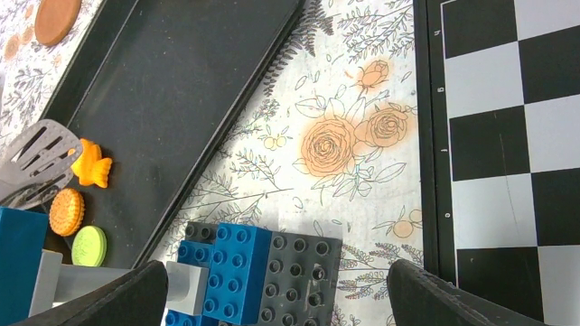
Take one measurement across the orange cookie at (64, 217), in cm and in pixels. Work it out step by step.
Actual size ≈ 4.7 cm
Opposite edges: (59, 234), (74, 189)
Size in pixels = √((74 - 59)² + (234 - 189)²) = 47 px
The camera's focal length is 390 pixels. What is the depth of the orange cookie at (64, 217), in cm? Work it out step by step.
Depth = focal length × actual size / size in pixels = 390 × 4.7 / 47 = 39.0 cm
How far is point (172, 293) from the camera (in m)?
0.25
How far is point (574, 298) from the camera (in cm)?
17.0
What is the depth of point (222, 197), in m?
0.31
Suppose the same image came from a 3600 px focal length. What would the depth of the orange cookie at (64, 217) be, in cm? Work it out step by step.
Depth = focal length × actual size / size in pixels = 3600 × 4.7 / 47 = 360.0 cm
